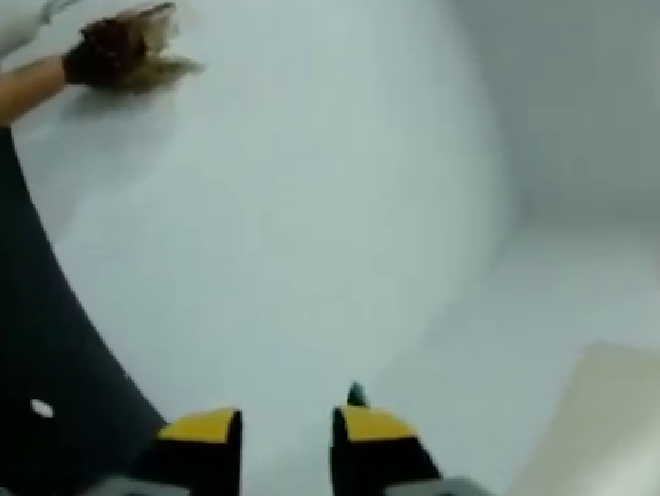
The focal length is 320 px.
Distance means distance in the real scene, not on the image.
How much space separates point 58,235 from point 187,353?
13.38 inches

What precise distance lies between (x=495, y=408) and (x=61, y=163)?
41.12 inches

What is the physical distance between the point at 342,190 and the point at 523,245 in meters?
0.931

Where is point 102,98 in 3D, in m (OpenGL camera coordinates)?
(-0.405, 0.283, -0.427)

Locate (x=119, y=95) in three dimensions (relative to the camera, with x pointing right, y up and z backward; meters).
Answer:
(-0.378, 0.291, -0.446)

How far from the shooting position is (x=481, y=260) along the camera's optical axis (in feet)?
3.783

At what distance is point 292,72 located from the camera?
0.650 meters

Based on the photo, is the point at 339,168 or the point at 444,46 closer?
the point at 339,168

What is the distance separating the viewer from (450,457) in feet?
1.823

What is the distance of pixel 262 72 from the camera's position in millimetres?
609

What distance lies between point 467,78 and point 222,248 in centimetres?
115.9

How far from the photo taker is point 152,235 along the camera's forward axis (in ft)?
1.676

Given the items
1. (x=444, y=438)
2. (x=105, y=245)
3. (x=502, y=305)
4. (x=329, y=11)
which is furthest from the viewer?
(x=502, y=305)

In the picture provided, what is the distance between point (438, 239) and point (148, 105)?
87.2 cm

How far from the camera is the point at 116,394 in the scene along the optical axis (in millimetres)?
355

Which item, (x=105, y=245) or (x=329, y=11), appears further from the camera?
(x=329, y=11)

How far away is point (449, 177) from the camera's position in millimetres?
1001

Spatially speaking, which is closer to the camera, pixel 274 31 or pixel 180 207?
pixel 180 207

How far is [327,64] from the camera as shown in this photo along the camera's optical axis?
704mm

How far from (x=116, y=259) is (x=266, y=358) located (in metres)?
0.378

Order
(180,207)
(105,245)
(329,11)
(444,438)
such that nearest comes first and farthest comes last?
1. (105,245)
2. (180,207)
3. (444,438)
4. (329,11)

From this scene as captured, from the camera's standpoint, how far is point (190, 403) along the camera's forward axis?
564 mm

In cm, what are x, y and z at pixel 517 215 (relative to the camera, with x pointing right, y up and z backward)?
(93.1, 16.3, -137.3)
